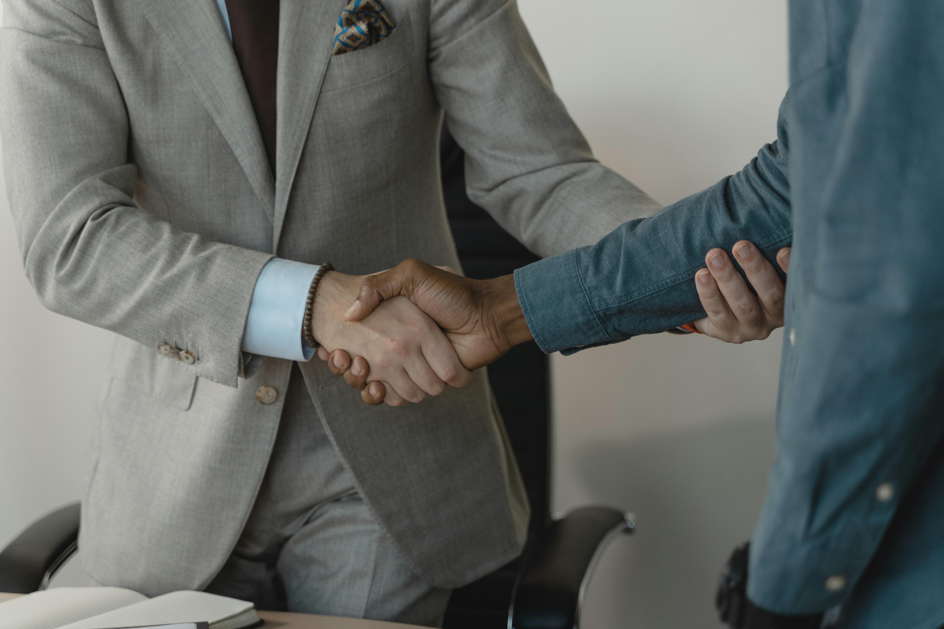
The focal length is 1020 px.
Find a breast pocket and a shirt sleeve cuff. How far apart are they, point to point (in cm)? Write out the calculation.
Breast pocket: at (371, 59), depth ≈ 94.3 cm
Shirt sleeve cuff: at (279, 311), depth ≈ 88.5 cm
Offset across the image ≈ 24.4 cm
Depth offset = 94.3 − 88.5 = 5.8 cm
Straight-line distance = √(offset across the image² + depth offset²) = √(24.4² + 5.8²) = 25.1 cm
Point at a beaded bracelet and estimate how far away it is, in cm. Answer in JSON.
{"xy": [312, 303], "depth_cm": 89.7}
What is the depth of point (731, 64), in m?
1.28
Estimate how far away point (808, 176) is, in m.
0.55
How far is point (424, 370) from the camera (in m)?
0.93
